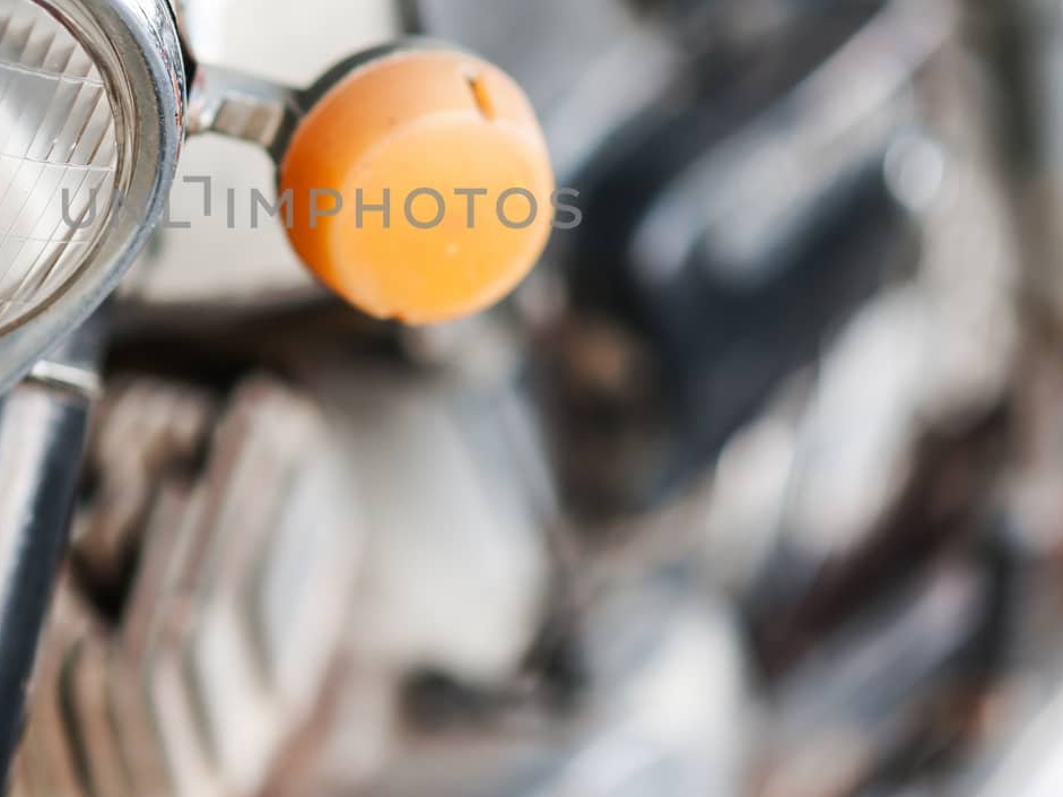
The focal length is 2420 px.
How far apart are point (329,208) and the orange turn signal lens near (421,187) in real space, point to point? Measure in mm. No need to be exact.
Answer:
~28 mm.
Not the pixel distance, the real one: how far is point (341,118) from point (25,533)? Measure in mm. No need to be exact.
Answer:
~180 mm.
For this image, is the orange turn signal lens near (421,187) less than 900 mm away from the camera? (yes/no)
Answer:
Yes.
What is the depth value of point (329,208)? Measure in mm. No need to be exact.
Answer:
~712 mm.
